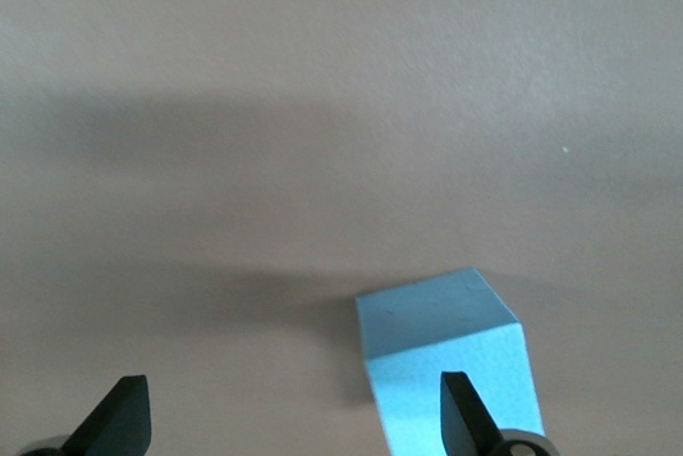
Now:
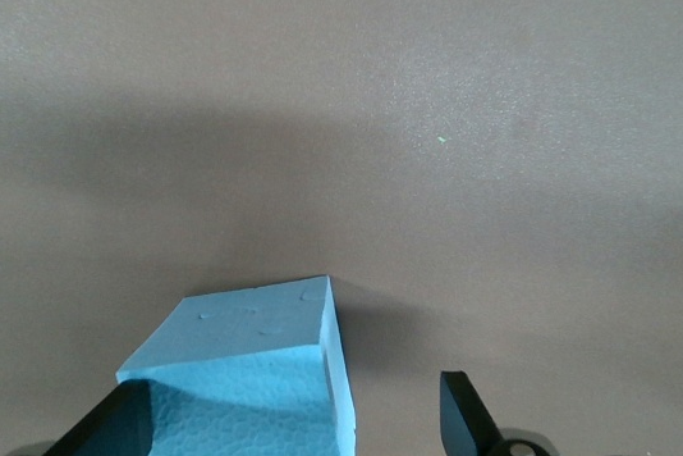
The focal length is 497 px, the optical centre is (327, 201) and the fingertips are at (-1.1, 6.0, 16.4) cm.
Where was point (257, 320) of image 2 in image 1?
[446, 309]
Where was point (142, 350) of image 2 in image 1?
[369, 343]
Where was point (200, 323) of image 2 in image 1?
[394, 316]
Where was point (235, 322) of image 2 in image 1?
[427, 312]
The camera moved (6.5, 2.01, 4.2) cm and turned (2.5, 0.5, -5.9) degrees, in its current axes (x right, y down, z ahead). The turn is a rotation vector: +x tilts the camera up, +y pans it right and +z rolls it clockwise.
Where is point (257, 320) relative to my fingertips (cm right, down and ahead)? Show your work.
Same point in image 1: (446, 309)
Lens distortion: small
Corrected for the turn = (446, 309) rotated by (-2.5, -0.5, 5.9) degrees = (430, 343)
Parallax in x = 430 - 257 = 173 px
Pixels from centre = 430 - 327 = 103 px
Depth = (focal length × move right - pixels from centre × move ahead) / parallax = (497 × 6.5 - 103 × 4.2) / 173 = (3230.5 - 432.6) / 173 = 2797.9 / 173 = 16.2 cm
Right of the camera = (x - centre x) × depth / focal length = (257 - 327) × 16.2 / 497 = -2.3 cm
Down from the camera = (y - centre y) × depth / focal length = (320 - 201) × 16.2 / 497 = 3.9 cm
From the fingertips = (right, down, depth) - fingertips = (-2.3, 3.9, 16.2) - (-1.1, 6.0, 16.4) = (-1.2, -2.1, -0.2) cm
Between the fingers? no
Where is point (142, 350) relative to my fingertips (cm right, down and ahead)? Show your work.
Same point in image 1: (369, 343)
Lens distortion: small
Corrected for the turn = (369, 343) rotated by (-2.5, -0.5, 5.9) degrees = (349, 370)
Parallax in x = 349 - 142 = 207 px
Pixels from centre = 349 - 327 = 22 px
Depth = (focal length × move right - pixels from centre × move ahead) / parallax = (497 × 6.5 - 22 × 4.2) / 207 = (3230.5 - 92.4) / 207 = 3138.1 / 207 = 15.2 cm
Right of the camera = (x - centre x) × depth / focal length = (142 - 327) × 15.2 / 497 = -5.7 cm
Down from the camera = (y - centre y) × depth / focal length = (350 - 201) × 15.2 / 497 = 4.6 cm
From the fingertips = (right, down, depth) - fingertips = (-5.7, 4.6, 15.2) - (-1.1, 6.0, 16.4) = (-4.6, -1.4, -1.2) cm
Between the fingers? maybe
